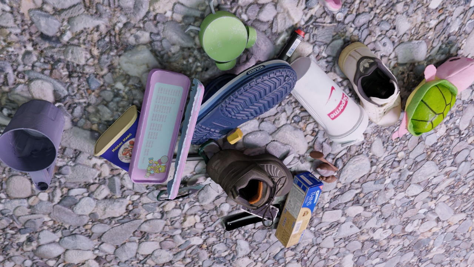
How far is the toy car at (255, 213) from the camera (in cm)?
84.5
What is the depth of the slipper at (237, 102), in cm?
62.9
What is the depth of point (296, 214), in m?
0.838
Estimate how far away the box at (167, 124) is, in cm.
58.6
